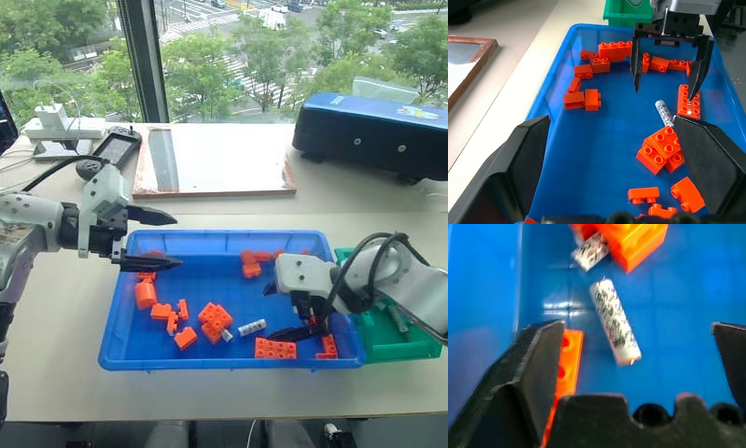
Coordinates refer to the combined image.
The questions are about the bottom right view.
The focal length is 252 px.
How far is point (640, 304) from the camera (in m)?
0.16
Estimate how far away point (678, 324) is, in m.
0.16
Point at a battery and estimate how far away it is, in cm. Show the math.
Pixel: (614, 320)
Edge pixels: (598, 280), (631, 364)
Apparent span = sqrt((631 - 598)**2 + (364 - 280)**2) = 90 px
True span ~ 5.2 cm
Distance = focal length * true span / apparent span = 252 * 5.2 / 90 = 14.6 cm
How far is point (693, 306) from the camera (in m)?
0.16
